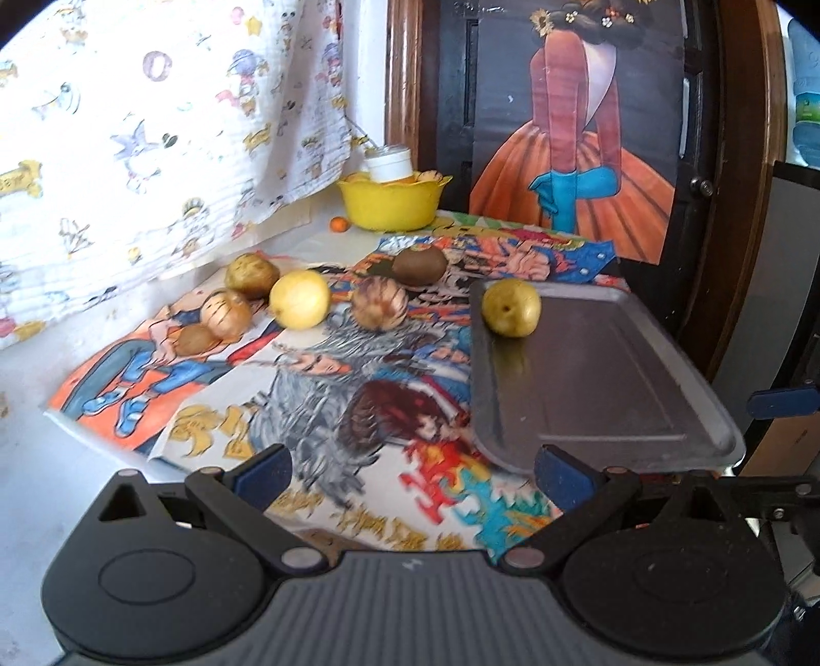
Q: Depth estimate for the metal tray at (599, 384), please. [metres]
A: ~0.28 m.
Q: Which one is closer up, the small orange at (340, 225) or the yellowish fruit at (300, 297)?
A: The yellowish fruit.
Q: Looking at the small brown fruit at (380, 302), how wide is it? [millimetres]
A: ~49 mm.
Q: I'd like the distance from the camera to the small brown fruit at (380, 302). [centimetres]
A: ~32 cm.
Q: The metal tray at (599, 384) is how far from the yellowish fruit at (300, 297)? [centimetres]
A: ~27 cm.
